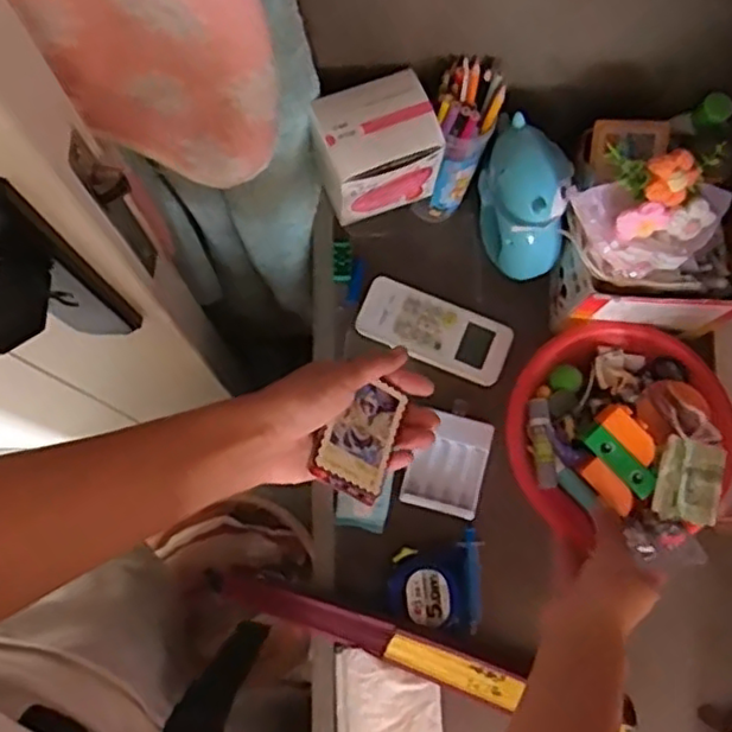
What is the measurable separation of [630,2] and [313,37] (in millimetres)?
206

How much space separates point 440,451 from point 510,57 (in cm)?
30.1

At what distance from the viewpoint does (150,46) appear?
383 mm

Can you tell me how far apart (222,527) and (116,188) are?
66.7 centimetres

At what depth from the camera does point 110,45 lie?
38.0 cm

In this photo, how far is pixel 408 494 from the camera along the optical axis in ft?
1.987

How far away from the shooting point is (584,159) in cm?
56.5

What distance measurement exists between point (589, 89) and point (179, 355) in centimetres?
45.9

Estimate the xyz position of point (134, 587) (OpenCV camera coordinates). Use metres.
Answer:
(-0.192, 0.184, 0.623)

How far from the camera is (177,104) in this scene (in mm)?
438

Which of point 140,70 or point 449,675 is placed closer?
point 140,70

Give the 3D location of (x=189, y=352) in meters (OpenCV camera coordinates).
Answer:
(-0.182, -0.013, 0.771)

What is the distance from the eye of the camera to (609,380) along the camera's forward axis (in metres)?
0.598

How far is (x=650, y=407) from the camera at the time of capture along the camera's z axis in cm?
58.9

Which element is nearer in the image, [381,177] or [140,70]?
[140,70]

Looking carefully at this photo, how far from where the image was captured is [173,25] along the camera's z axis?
35.9cm

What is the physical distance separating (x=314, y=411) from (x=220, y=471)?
68 millimetres

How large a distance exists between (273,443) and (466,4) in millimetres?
305

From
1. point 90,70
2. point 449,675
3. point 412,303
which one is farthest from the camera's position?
point 412,303

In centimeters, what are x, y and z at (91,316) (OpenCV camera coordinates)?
(-17.8, -3.2, 48.8)

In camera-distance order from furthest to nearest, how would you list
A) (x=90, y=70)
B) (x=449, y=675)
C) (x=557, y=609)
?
(x=449, y=675) → (x=557, y=609) → (x=90, y=70)

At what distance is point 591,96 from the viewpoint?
0.567 m
